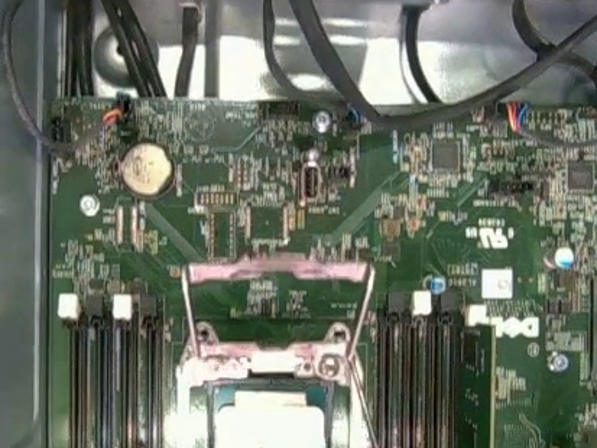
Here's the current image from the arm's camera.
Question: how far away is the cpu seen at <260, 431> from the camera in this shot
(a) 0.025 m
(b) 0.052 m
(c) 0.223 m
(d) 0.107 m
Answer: c

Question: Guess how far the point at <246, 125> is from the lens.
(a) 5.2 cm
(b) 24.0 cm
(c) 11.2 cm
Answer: b

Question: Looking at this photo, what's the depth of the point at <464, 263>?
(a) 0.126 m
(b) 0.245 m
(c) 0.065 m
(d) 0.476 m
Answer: b

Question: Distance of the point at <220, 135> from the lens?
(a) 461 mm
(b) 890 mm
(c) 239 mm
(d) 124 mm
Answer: c

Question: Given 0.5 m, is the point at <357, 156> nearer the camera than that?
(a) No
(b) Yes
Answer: b

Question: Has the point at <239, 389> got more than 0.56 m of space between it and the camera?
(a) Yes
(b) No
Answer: b

